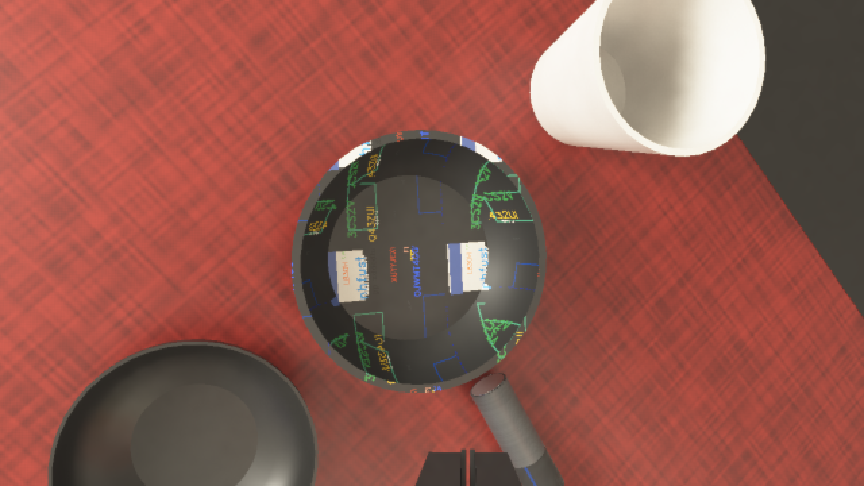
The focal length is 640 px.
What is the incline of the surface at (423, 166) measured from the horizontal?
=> around 51°
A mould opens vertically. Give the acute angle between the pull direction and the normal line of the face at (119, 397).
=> around 33°
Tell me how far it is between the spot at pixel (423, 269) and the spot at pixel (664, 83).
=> around 6 inches
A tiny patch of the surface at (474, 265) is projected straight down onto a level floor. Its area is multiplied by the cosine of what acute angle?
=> around 0°
